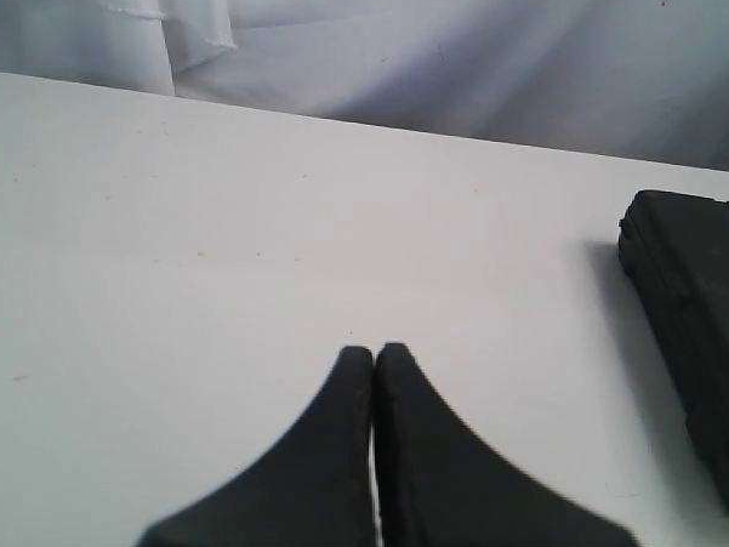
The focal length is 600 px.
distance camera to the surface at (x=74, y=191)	508 mm.
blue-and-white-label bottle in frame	No.
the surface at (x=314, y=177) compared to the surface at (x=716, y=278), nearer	The surface at (x=716, y=278).
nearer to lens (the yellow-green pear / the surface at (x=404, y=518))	Not in the image.
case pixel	(x=701, y=328)
